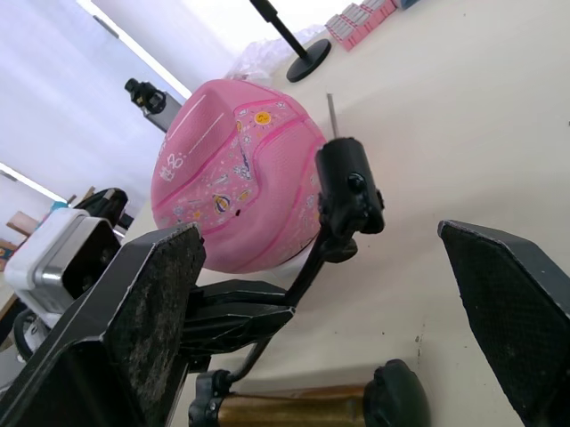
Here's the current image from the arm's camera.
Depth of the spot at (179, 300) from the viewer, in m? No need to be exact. 0.08 m
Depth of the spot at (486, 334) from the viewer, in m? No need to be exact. 0.08 m
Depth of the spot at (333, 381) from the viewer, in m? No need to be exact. 0.23 m
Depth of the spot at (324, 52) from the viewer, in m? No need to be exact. 0.59 m
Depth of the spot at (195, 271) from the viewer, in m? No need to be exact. 0.10 m
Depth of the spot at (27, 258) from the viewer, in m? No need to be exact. 0.16 m
